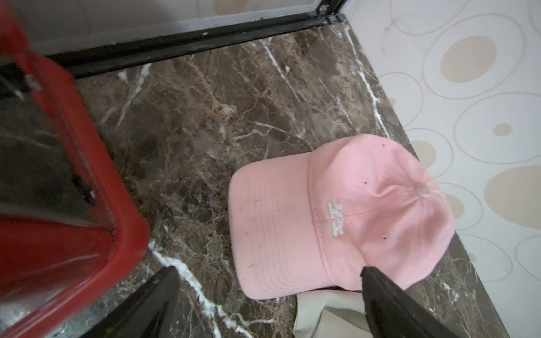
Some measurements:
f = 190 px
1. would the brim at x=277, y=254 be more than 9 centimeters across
No
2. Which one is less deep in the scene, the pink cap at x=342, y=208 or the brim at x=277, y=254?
brim
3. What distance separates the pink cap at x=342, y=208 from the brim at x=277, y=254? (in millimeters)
75
